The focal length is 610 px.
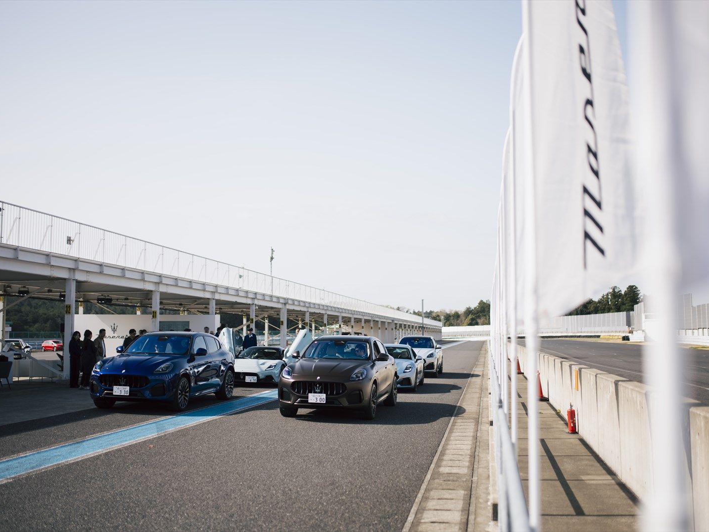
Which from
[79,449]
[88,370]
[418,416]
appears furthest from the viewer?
[88,370]

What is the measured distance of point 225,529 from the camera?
16.4 feet

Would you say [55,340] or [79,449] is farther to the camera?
[55,340]

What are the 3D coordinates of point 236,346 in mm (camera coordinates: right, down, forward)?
(-5707, 3900, 29829)

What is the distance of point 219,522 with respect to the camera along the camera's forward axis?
5.21m

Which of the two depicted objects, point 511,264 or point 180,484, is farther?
point 180,484

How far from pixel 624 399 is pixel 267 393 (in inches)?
473

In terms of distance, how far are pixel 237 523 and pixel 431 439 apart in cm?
488

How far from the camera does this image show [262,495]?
19.9 ft

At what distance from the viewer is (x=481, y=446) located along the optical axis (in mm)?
8901

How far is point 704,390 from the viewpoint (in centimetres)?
1554

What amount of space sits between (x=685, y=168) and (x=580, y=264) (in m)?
0.75

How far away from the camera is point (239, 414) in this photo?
40.6 ft

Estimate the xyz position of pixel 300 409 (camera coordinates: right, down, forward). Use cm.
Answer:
(-118, 313, 1335)

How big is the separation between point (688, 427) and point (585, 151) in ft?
10.6

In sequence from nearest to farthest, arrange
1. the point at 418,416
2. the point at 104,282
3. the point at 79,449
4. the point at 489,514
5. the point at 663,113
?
the point at 663,113 < the point at 489,514 < the point at 79,449 < the point at 418,416 < the point at 104,282

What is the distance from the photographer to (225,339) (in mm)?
24695

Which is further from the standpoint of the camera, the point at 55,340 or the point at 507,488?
the point at 55,340

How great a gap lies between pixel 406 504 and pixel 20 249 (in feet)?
57.5

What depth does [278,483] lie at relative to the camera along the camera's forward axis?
260 inches

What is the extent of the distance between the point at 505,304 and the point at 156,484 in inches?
161

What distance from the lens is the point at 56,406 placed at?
13921mm

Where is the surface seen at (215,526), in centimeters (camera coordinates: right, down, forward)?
(-115, 216, 509)
